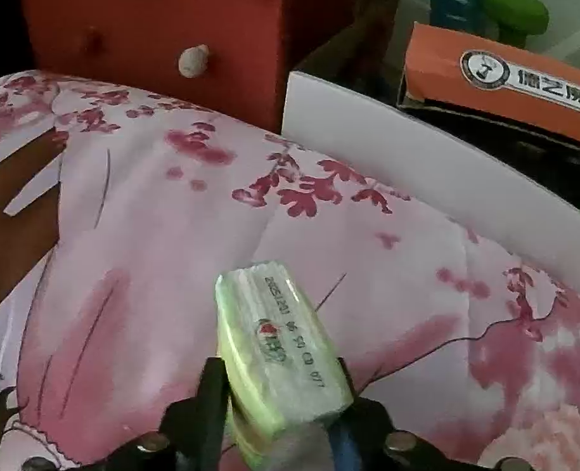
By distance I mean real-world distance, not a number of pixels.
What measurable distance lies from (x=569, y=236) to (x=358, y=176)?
0.463 ft

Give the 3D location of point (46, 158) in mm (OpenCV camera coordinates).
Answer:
(-144, -49, 197)

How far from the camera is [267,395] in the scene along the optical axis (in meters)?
0.09

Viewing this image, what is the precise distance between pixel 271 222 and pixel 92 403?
0.388ft

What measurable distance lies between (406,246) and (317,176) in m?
0.06

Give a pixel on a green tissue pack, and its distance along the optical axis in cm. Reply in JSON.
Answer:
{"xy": [276, 348], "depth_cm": 9.3}

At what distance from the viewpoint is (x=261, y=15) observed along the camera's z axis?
0.21 m

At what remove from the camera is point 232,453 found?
126 millimetres

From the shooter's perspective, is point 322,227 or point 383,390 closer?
point 383,390

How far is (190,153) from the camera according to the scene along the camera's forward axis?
218 millimetres

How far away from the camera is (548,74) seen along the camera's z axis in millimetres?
165

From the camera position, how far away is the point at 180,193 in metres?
0.20

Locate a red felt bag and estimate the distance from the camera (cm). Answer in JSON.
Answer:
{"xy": [172, 6], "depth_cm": 24.1}

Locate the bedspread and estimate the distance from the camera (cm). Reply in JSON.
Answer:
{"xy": [159, 227], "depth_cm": 18.2}

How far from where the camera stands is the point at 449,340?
16.6 centimetres

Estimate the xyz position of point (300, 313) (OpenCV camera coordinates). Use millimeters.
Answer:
(3, 20, 100)

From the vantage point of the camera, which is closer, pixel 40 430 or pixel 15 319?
pixel 40 430

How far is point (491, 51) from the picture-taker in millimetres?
178

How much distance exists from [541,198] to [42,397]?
27.3 cm

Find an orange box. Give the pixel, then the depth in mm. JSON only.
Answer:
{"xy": [571, 113], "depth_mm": 161}

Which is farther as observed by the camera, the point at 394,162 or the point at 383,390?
the point at 394,162
